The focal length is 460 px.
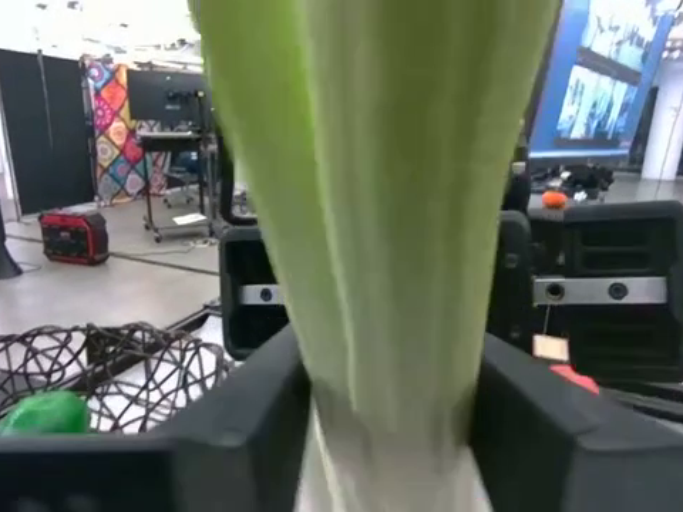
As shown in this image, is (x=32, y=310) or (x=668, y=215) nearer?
(x=668, y=215)

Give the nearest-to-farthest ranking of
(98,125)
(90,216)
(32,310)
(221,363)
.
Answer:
(221,363), (32,310), (90,216), (98,125)

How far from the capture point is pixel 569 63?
31.79 inches

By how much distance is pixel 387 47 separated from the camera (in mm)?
51

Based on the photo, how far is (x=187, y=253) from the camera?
3.713 m

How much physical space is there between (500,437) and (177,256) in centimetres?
383.4

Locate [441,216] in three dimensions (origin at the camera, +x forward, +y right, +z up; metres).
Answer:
(0.063, 0.014, 0.005)

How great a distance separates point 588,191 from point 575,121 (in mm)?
218

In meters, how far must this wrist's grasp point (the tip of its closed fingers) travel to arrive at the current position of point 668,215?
0.105

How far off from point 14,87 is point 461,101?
4.881 m

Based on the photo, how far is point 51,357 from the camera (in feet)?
1.384

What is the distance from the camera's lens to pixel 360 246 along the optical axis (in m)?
0.065

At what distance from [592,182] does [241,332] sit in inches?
45.82

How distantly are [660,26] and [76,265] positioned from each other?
3.697 metres

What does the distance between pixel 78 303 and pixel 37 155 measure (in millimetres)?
1993

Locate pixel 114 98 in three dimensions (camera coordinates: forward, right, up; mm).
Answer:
(4444, -2195, 1521)

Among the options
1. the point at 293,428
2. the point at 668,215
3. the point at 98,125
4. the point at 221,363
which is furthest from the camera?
the point at 98,125

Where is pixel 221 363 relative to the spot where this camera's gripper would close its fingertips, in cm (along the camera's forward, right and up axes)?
(27.9, -11.2, -7.1)

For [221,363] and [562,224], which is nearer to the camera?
[562,224]

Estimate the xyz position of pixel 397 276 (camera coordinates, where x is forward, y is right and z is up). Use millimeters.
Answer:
(67, 8, -3)

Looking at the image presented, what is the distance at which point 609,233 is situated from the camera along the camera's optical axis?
156mm

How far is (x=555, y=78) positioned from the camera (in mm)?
789

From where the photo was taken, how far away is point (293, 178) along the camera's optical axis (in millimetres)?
66

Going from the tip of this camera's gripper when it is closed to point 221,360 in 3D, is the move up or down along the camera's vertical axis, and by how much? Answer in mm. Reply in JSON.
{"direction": "down", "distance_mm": 69}

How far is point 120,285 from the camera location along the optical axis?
10.237 feet

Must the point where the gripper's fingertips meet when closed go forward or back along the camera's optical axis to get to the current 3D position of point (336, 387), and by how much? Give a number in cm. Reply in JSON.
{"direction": "back", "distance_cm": 2.8}

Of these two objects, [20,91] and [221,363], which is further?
[20,91]
